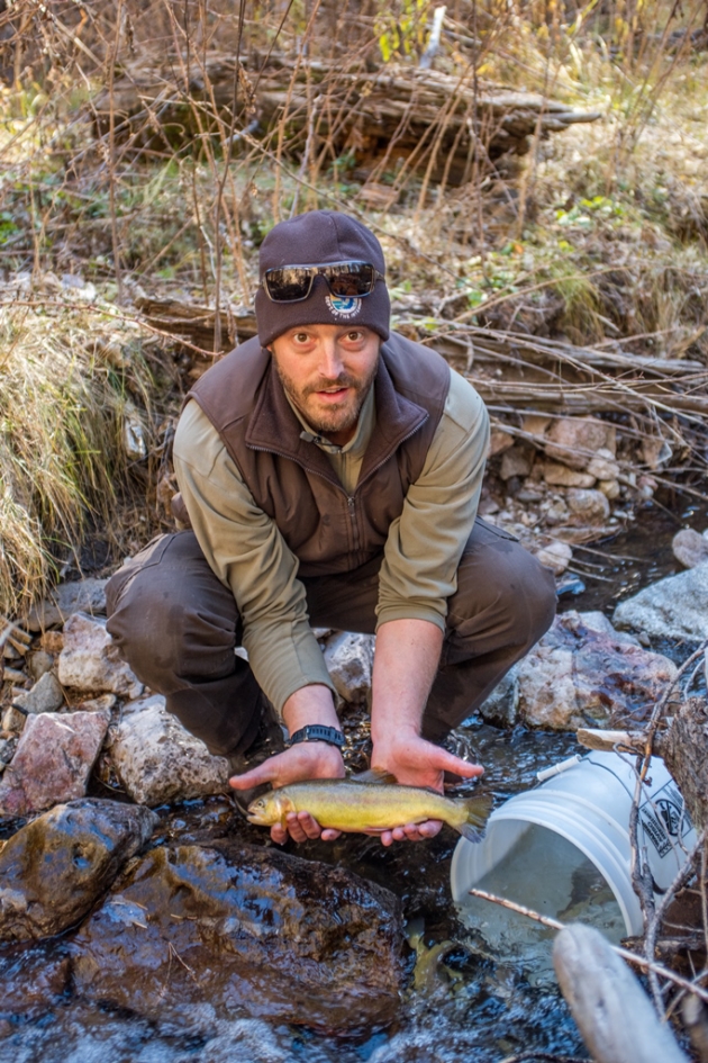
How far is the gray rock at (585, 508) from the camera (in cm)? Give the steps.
Edges: (567, 505), (609, 505)
Real size ≈ 24.4 cm
Apparent size = 609 − 567 = 42 px
Focal length ≈ 950 px
Distance = focal length × real size ÷ apparent size = 950 × 24.4 ÷ 42 = 551.9 cm
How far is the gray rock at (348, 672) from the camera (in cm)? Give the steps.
Edges: (348, 632), (349, 703)
Real size ≈ 29.6 cm
Apparent size = √((349 − 348)² + (703 − 632)²) = 71 px
Distance = focal length × real size ÷ apparent size = 950 × 29.6 ÷ 71 = 396.1 cm
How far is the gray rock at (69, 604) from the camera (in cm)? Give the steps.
Edges: (22, 620), (105, 595)
Real size ≈ 39.2 cm
Apparent size = √((105 − 22)² + (620 − 595)²) = 87 px
Distance = focal length × real size ÷ apparent size = 950 × 39.2 ÷ 87 = 428.0 cm
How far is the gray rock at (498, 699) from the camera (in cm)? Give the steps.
Edges: (515, 666), (479, 712)
Real size ≈ 23.9 cm
Apparent size = √((515 − 479)² + (712 − 666)²) = 58 px
Distance = focal length × real size ÷ apparent size = 950 × 23.9 ÷ 58 = 391.5 cm
